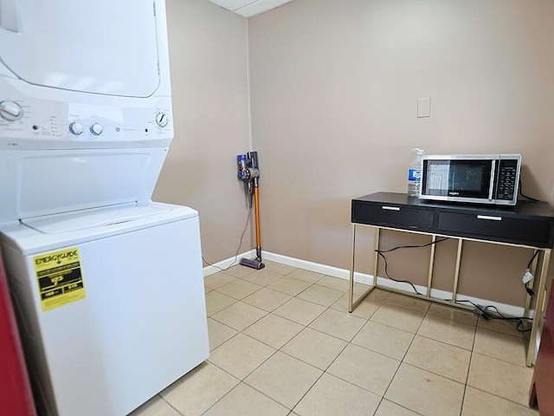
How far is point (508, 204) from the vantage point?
5.42ft

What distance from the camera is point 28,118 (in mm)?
1072

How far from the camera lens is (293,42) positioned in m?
2.66

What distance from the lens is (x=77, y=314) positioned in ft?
3.65

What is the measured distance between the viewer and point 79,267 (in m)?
1.10

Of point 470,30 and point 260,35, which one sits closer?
point 470,30

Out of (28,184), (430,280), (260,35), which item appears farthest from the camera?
(260,35)

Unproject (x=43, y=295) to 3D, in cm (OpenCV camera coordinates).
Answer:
(-80, 30, 104)

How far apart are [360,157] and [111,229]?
6.25ft

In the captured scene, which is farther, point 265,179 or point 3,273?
point 265,179

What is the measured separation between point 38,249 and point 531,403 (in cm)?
209

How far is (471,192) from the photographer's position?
5.78 ft

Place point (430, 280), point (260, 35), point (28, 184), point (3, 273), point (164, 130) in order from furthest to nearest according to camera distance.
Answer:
point (260, 35)
point (430, 280)
point (164, 130)
point (28, 184)
point (3, 273)

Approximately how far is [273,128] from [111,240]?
6.78ft

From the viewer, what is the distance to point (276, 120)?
2.90m

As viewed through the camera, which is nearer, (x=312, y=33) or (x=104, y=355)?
(x=104, y=355)

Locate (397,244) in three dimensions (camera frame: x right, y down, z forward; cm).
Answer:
(96, 29, 240)

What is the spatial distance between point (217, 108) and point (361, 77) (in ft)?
4.18

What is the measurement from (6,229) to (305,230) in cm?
219

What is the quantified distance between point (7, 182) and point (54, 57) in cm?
50

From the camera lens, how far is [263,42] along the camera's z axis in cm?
285

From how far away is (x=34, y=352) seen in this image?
3.69 ft

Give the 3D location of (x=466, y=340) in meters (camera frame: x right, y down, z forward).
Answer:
(1.14, 0.80, 1.82)
